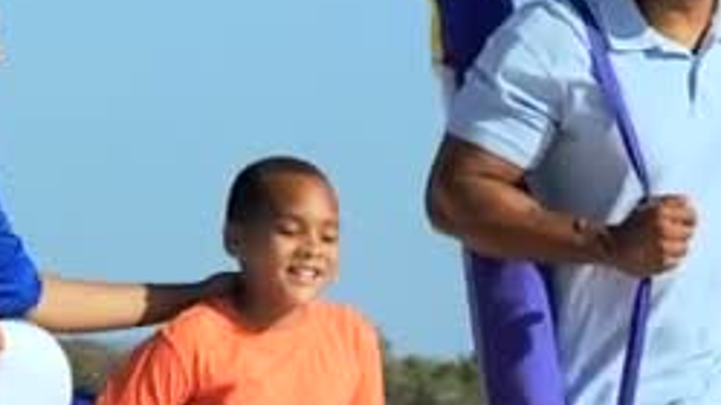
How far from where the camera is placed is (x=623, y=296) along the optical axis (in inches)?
441

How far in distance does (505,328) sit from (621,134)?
37 centimetres

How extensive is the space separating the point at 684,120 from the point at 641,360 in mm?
371

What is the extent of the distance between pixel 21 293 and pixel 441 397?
20.5 metres

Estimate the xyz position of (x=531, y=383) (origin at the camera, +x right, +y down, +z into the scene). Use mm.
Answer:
(259, 275, 11193)

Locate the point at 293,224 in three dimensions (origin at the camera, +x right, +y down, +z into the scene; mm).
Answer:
(-103, 34, 11430)

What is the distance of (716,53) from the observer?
447 inches

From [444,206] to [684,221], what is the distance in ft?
2.31

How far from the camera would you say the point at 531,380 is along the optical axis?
11.2 metres

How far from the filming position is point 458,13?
1161 centimetres

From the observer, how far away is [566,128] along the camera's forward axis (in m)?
11.2

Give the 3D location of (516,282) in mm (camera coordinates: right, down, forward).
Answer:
(238, 121, 11227)

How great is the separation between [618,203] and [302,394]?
0.69 meters

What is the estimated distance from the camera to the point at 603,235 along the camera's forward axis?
1076 cm

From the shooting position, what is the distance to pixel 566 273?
1131 cm

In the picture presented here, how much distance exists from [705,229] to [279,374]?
2.49 feet

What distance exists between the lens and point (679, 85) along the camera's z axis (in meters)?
11.2

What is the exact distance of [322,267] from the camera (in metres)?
11.5
